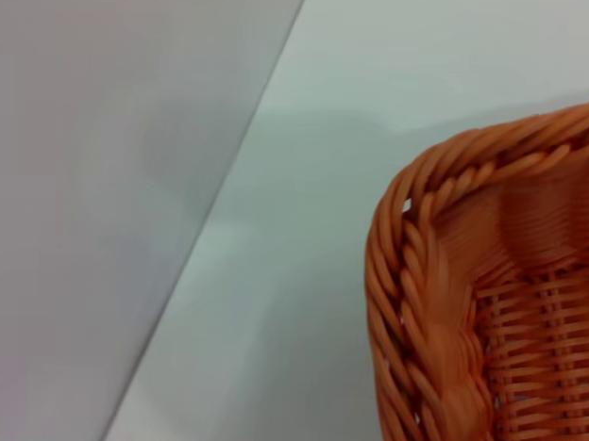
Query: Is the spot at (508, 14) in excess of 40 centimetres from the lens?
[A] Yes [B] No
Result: [B] No
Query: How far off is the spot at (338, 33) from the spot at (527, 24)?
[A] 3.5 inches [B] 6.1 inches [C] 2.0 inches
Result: [A] 3.5 inches
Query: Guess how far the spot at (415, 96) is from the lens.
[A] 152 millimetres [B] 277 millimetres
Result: [B] 277 millimetres
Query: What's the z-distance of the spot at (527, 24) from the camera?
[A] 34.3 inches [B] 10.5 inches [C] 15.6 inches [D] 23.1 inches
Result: [B] 10.5 inches
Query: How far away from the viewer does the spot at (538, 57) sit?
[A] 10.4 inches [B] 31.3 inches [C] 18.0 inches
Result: [A] 10.4 inches
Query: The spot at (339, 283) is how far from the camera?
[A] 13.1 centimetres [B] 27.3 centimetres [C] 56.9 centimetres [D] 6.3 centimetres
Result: [B] 27.3 centimetres
